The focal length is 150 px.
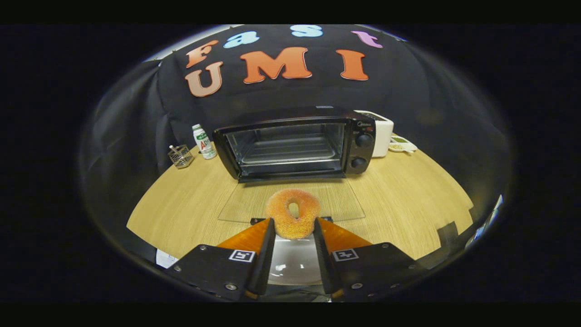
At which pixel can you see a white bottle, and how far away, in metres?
(204, 141), 0.581 metres

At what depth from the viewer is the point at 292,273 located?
169 mm

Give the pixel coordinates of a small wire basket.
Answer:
(180, 156)

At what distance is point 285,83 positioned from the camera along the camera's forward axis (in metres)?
0.742

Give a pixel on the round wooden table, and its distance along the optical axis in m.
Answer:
(408, 200), 0.273 m

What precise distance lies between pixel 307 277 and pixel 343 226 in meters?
0.125

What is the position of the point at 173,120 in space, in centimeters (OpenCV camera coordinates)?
(-104.9, -48.9, 89.5)

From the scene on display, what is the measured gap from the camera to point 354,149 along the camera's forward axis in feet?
1.014

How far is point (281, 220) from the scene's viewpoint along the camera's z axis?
143mm

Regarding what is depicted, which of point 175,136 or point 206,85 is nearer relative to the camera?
point 206,85

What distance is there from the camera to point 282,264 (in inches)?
7.29

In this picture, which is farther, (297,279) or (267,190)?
(267,190)

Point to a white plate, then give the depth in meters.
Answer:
(293, 265), 0.182 meters

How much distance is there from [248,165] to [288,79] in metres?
0.700

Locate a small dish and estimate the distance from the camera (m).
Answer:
(401, 145), 0.511 m

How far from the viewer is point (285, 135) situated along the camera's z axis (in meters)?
0.531

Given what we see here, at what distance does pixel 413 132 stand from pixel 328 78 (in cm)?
78.1

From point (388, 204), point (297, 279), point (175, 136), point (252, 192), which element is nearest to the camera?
point (297, 279)

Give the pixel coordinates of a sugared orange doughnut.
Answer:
(293,213)

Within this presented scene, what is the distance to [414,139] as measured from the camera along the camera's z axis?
33.77 inches

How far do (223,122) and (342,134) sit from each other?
92.3 cm

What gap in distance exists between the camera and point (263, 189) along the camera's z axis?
1.210ft

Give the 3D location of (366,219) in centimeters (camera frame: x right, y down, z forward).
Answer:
(14.0, 11.1, 24.9)
